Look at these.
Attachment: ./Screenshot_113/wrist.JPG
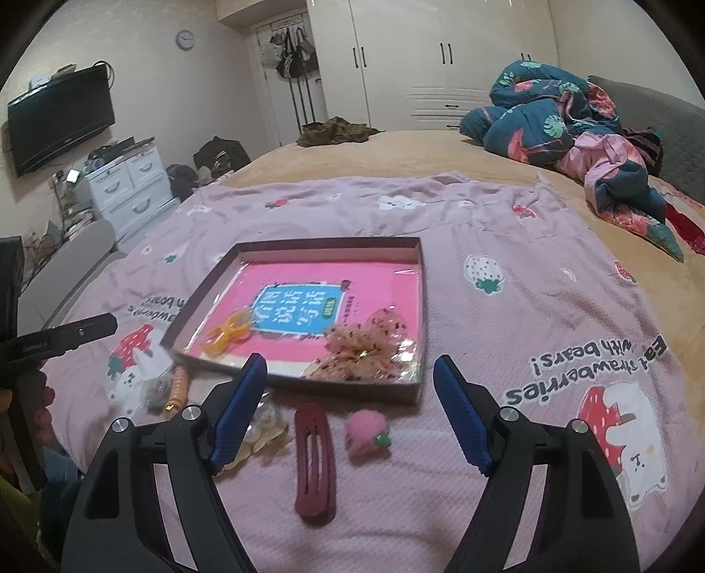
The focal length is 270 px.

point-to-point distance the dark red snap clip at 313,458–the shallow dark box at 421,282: 22.2cm
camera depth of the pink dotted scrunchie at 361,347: 26.0cm
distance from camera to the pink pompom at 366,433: 18.4cm
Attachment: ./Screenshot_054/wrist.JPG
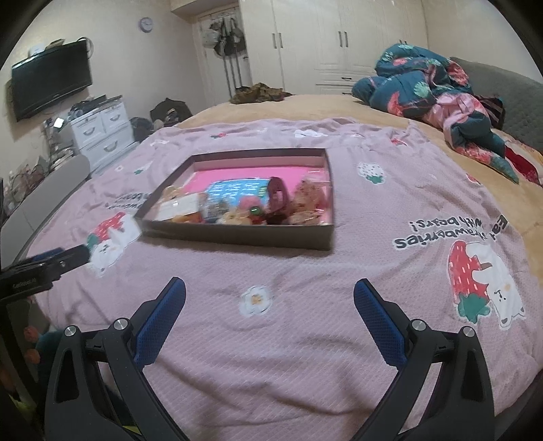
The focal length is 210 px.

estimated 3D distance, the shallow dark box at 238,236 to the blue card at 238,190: 13.1cm
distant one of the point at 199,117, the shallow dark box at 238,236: The point at 199,117
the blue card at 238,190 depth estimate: 36.6cm
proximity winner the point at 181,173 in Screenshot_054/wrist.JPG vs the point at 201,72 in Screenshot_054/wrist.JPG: The point at 181,173 in Screenshot_054/wrist.JPG
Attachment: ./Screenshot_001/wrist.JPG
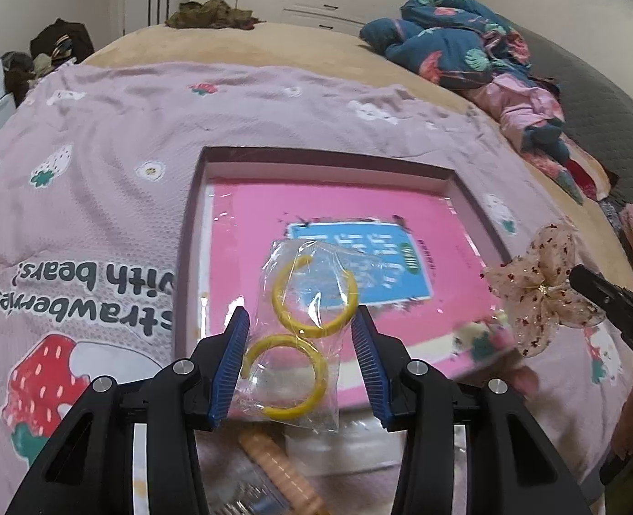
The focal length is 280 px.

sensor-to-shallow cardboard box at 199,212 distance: 22.2cm
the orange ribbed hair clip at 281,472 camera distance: 12.1cm
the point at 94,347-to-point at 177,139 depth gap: 13.7cm
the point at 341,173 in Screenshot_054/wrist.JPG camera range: 36.9cm
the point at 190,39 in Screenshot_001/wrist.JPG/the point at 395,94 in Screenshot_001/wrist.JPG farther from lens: The point at 190,39 in Screenshot_001/wrist.JPG
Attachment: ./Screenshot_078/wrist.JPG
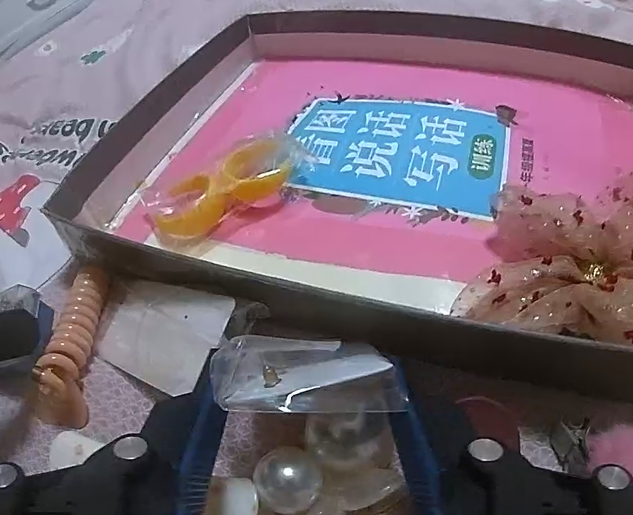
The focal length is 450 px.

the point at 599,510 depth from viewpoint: 5.7cm
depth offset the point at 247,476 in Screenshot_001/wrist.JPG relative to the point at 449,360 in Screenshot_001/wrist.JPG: -7.9cm
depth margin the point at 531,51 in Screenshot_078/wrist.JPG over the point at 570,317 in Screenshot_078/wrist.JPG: 12.2cm
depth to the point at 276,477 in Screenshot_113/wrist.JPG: 18.4cm
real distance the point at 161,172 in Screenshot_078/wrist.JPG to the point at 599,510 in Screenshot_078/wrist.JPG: 26.4cm
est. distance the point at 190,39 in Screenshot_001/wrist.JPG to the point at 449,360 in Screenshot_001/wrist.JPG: 107.8cm
